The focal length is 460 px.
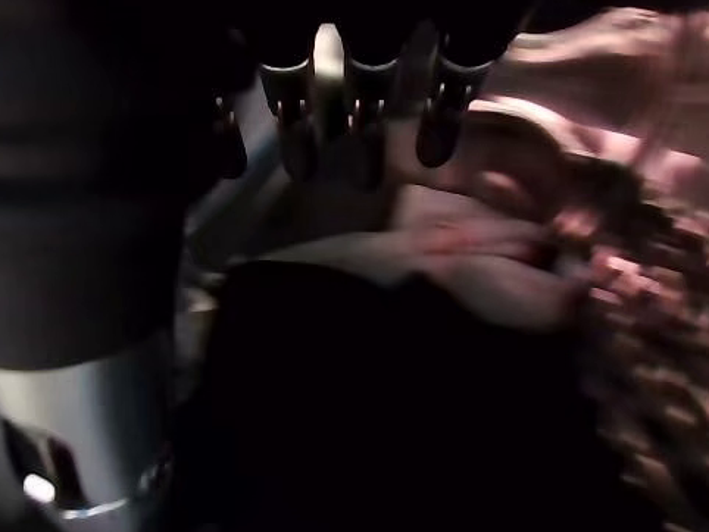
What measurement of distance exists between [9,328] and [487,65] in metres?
0.098

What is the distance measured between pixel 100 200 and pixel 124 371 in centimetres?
3.5

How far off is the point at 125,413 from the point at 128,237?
38 millimetres

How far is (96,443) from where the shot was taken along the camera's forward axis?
8.4cm

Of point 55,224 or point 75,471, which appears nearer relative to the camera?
point 55,224

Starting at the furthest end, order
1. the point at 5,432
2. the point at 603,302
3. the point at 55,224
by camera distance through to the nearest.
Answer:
the point at 603,302, the point at 5,432, the point at 55,224

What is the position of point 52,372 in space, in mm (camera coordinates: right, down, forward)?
(-51, 18, 74)

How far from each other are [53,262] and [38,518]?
0.384 ft

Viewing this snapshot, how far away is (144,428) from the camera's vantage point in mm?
90

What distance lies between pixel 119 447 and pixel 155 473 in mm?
14

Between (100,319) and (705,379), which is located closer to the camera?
(100,319)

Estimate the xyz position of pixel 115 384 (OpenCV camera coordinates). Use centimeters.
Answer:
(-4.4, 2.2, 8.1)

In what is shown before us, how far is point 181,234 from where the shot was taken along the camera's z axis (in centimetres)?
7.9

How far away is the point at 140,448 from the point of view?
9.1 cm

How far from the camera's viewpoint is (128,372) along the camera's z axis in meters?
0.082

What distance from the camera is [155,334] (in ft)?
0.272

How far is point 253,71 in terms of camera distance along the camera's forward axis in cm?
8.3

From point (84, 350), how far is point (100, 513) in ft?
0.148

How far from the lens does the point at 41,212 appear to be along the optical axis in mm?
59

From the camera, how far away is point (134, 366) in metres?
0.082

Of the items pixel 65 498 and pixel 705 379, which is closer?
pixel 65 498

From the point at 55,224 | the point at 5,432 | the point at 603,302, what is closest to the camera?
the point at 55,224

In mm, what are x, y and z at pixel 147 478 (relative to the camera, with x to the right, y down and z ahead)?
(-45, 47, 96)
